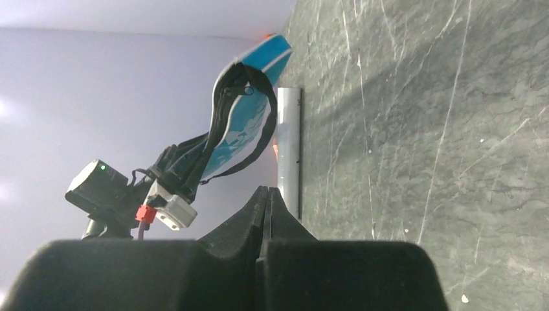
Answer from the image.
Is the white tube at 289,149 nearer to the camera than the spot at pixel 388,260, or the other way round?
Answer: The spot at pixel 388,260
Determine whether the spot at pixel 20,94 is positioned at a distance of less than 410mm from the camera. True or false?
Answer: False
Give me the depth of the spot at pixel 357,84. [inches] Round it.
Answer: 20in
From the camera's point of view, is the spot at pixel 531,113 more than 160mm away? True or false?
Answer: True
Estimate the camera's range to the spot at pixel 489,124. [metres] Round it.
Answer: 0.28m
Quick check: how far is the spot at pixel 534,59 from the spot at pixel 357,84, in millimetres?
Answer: 286mm
